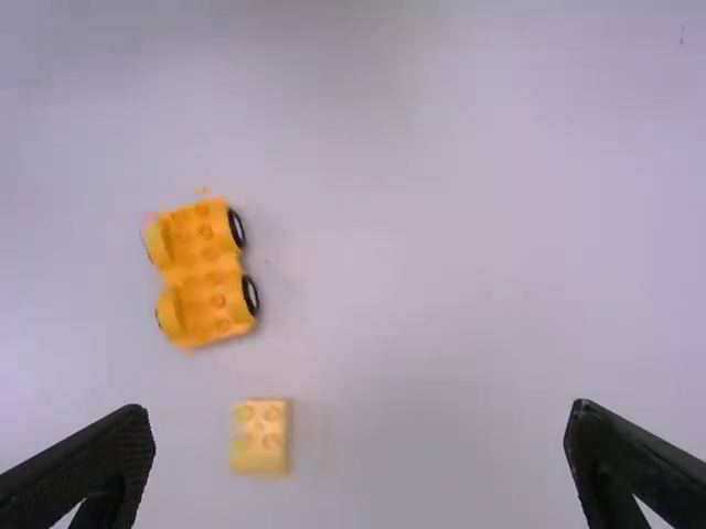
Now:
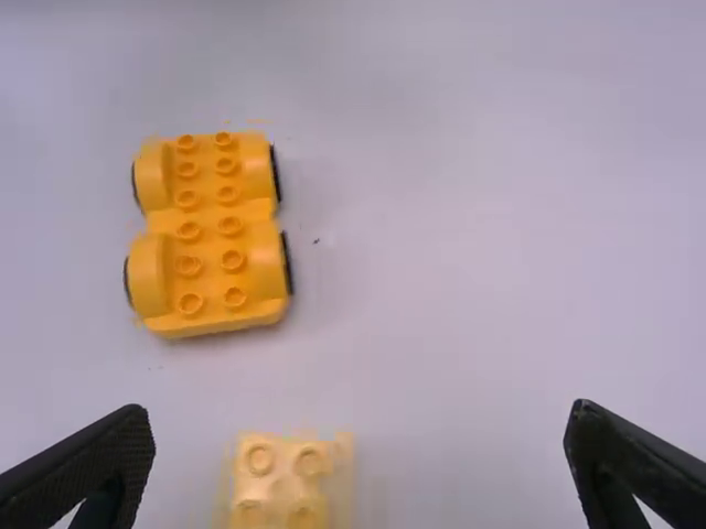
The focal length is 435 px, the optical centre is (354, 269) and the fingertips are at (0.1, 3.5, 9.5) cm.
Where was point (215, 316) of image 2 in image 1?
[213, 336]
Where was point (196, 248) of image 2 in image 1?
[195, 294]
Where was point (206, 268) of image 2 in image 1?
[203, 307]
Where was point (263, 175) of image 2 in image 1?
[227, 236]
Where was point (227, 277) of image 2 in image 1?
[215, 311]
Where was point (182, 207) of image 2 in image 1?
[182, 265]
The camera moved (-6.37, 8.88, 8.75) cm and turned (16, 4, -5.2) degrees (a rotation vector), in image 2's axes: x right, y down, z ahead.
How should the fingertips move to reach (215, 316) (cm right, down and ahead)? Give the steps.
In image 1: (213, 336)
Lens distortion: small
With the camera's turn undone = (213, 336) rotated by (-16, -4, 5.2) degrees = (153, 457)
Shift in y = 457 - 316 = 141 px
Pixels from centre = 457 - 269 = 188 px
Depth = (focal length × move down - pixels from centre × move ahead) / shift = (435 × 8.88 - 188 × 8.75) / 141 = (3862.8 - 1645) / 141 = 2217.8 / 141 = 15.7 cm
Right of the camera = (x - centre x) × depth / focal length = (215 - 354) × 15.7 / 435 = -5.0 cm
Down from the camera = (y - centre y) × depth / focal length = (316 - 269) × 15.7 / 435 = 1.7 cm
Offset = (right, down, depth) - fingertips = (-5.0, 1.7, 15.7) - (0.1, 3.5, 9.5) = (-5.1, -1.8, 6.2) cm
If I closed now, would that point be between the fingertips? no
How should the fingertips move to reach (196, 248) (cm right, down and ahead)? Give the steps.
In image 1: (195, 294)
Lens distortion: small
With the camera's turn undone = (195, 294) rotated by (-16, -4, 5.2) degrees = (142, 406)
Shift in y = 406 - 248 = 158 px
Pixels from centre = 406 - 269 = 137 px
Depth = (focal length × move down - pixels from centre × move ahead) / shift = (435 × 8.88 - 137 × 8.75) / 158 = (3862.8 - 1198.75) / 158 = 2664.05 / 158 = 16.9 cm
Right of the camera = (x - centre x) × depth / focal length = (196 - 354) × 16.9 / 435 = -6.1 cm
Down from the camera = (y - centre y) × depth / focal length = (248 - 269) × 16.9 / 435 = -0.8 cm
Offset = (right, down, depth) - fingertips = (-6.1, -0.8, 16.9) - (0.1, 3.5, 9.5) = (-6.2, -4.3, 7.4) cm
If I closed now, would that point be between the fingertips? no
